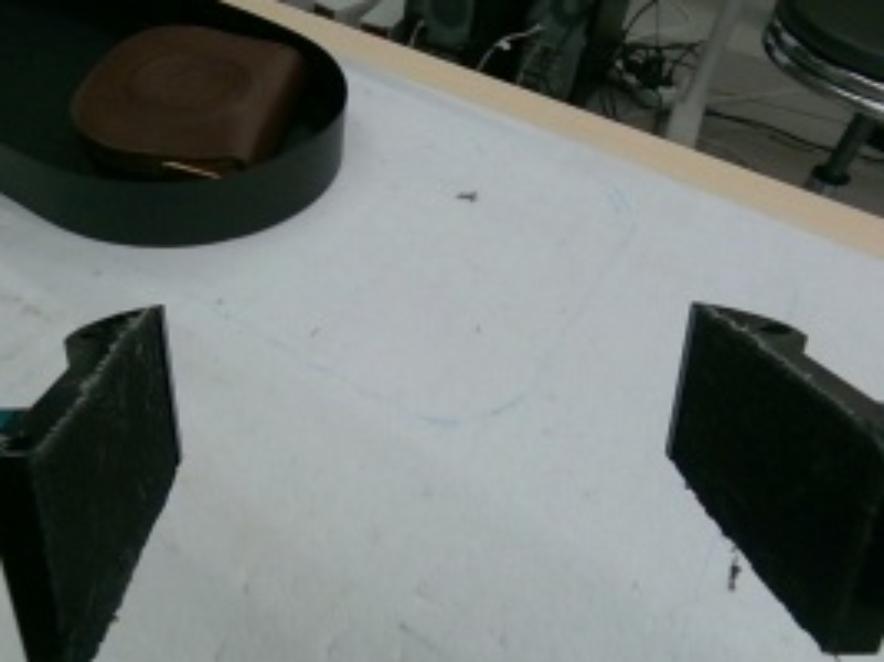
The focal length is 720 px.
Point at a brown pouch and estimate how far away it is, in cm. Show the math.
Location: (183, 100)
Edge pixels: (74, 102), (296, 102)
Apparent span = 296 - 74 = 222 px
Physical span ≈ 9.4 cm
Depth = focal length * physical span / apparent span = 720 * 9.4 / 222 = 30.5 cm
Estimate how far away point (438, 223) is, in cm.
30.6
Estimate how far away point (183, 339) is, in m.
0.253
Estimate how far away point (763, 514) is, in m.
0.090
